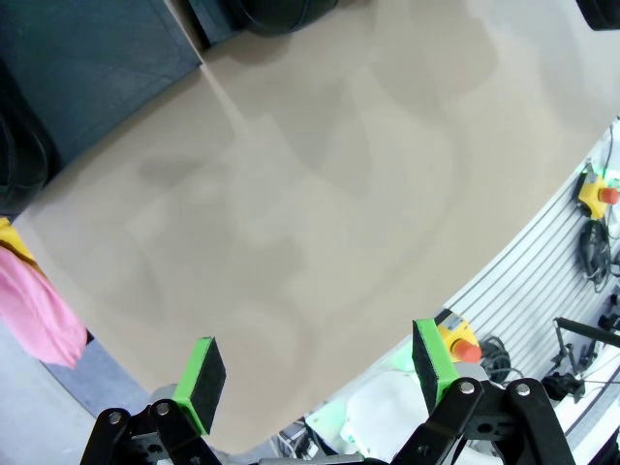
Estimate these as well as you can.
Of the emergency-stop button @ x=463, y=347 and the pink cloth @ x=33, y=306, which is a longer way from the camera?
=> the pink cloth
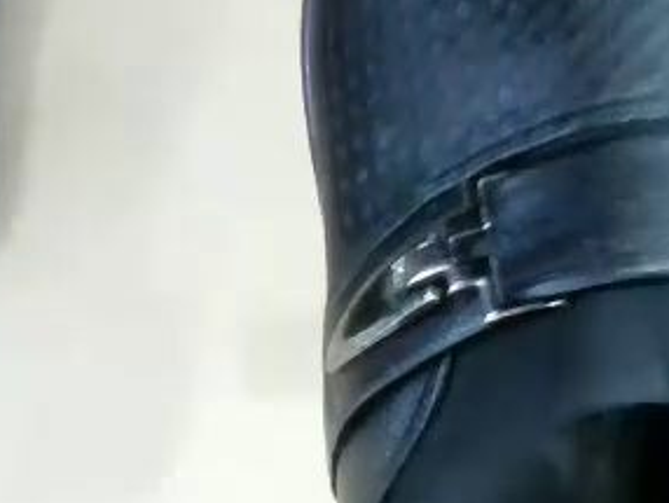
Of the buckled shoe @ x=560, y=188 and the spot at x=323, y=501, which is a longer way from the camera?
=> the spot at x=323, y=501
